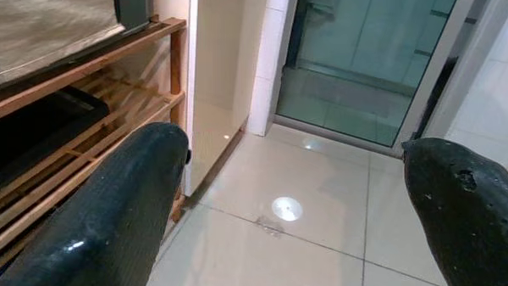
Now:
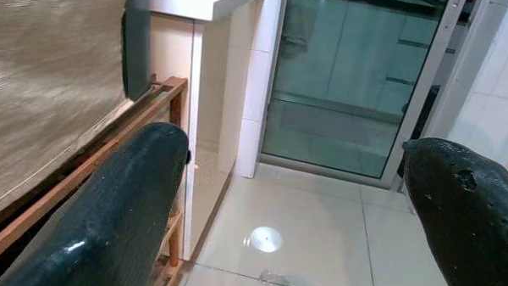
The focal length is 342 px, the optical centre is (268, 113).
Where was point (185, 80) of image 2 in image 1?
[184, 20]
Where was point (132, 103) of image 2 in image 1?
[124, 28]
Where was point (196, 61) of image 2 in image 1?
[194, 4]
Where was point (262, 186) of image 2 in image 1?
[272, 144]
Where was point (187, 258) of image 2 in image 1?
[189, 194]
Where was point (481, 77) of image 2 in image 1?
[499, 43]
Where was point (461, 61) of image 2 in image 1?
[482, 27]
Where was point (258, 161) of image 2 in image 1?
[271, 121]
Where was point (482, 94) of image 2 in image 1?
[499, 62]
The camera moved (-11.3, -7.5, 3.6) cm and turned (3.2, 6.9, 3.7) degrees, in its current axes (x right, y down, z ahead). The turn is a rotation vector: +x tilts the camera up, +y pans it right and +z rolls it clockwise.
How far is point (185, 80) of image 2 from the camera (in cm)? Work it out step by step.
Same point in image 1: (184, 20)
Lens distortion: small
Without the rotation = (184, 20) rotated by (-3.2, -6.9, -3.7) degrees = (135, 44)
Shift in x = 135 - 185 = -50 px
Pixels from centre = 135 - 268 = -133 px
Depth = (focal length × move right - pixels from centre × move ahead) / shift = (342 × (-11.3) - (-133) × 3.6) / (-50) = (-3864.6 - (-478.8)) / (-50) = -3385.8 / (-50) = 67.7 cm
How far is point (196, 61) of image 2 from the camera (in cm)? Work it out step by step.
Same point in image 1: (194, 4)
Lens distortion: small
Without the rotation = (194, 4) rotated by (-3.2, -6.9, -3.7) degrees = (145, 28)
Shift in x = 145 - 196 = -51 px
Pixels from centre = 145 - 268 = -123 px
Depth = (focal length × move right - pixels from centre × move ahead) / shift = (342 × (-11.3) - (-123) × 3.6) / (-51) = (-3864.6 - (-442.8)) / (-51) = -3421.8 / (-51) = 67.1 cm
